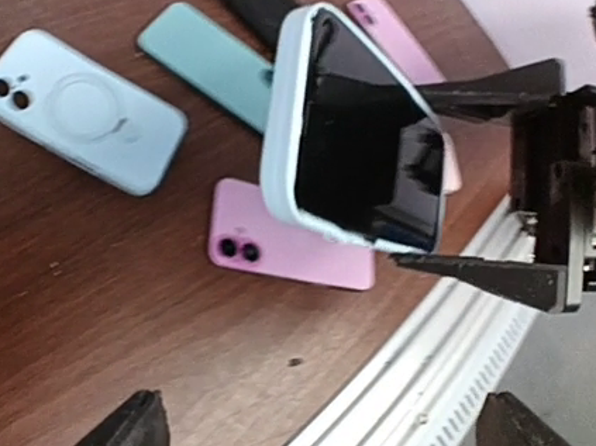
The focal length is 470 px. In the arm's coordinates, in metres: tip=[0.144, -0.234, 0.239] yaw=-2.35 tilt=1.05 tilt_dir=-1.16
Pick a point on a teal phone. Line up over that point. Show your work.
Teal phone: pixel (183, 41)
Where the gripper would land: (130, 408)
Gap right in the image ≈ -0.010 m (measured in the arm's xy plane; from this camera angle, the point appears right of the landing spot)
Gap up in the image ≈ 0.292 m
Image right, in the arm's axes = (cos(yaw), sin(yaw)) = (cos(-2.35), sin(-2.35)) = (-0.703, -0.711)
Image up, in the arm's axes = (-sin(yaw), cos(yaw)) = (0.711, -0.703)
Move = gap right × image right + gap up × image up = -0.010 × (-0.703, -0.711) + 0.292 × (0.711, -0.703) = (0.215, -0.198) m
New position = tip + move = (0.144, -0.234) + (0.215, -0.198) = (0.359, -0.432) m
Distance to move = √(0.215² + (-0.198)²) = 0.292 m
Lined up before moving (within 0.02 m)? 0.292 ≥ 0.02, so no
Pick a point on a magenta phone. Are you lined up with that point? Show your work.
Magenta phone: pixel (252, 242)
Where the gripper would land: (130, 408)
Gap right in the image ≈ 0.074 m
Gap up in the image ≈ 0.130 m
Image right, in the arm's axes = (cos(yaw), sin(yaw)) = (cos(-2.35), sin(-2.35)) = (-0.703, -0.711)
Image up, in the arm's axes = (-sin(yaw), cos(yaw)) = (0.711, -0.703)
Move = gap right × image right + gap up × image up = 0.074 × (-0.703, -0.711) + 0.130 × (0.711, -0.703) = (0.040, -0.144) m
New position = tip + move = (0.144, -0.234) + (0.040, -0.144) = (0.184, -0.378) m
Distance to move = √(0.040² + (-0.144)²) = 0.149 m
Lined up (within 0.02 m)? 0.149 ≥ 0.02, so no
